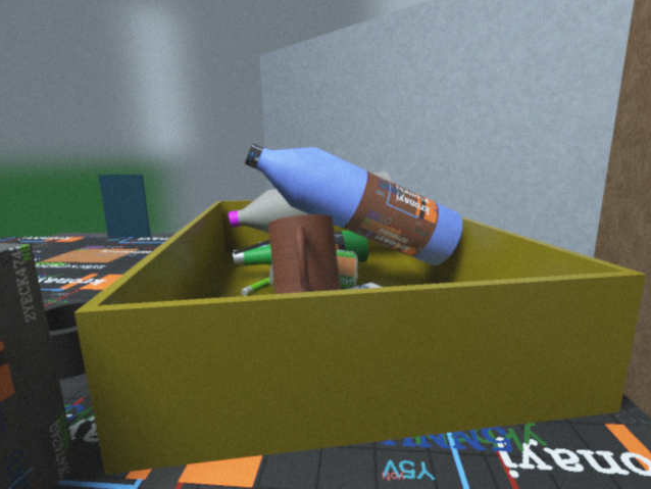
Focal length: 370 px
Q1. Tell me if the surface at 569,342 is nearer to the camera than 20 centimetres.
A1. no

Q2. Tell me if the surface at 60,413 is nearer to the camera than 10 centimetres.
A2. no

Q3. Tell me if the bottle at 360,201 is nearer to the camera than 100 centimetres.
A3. yes

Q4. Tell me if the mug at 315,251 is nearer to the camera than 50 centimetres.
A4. yes

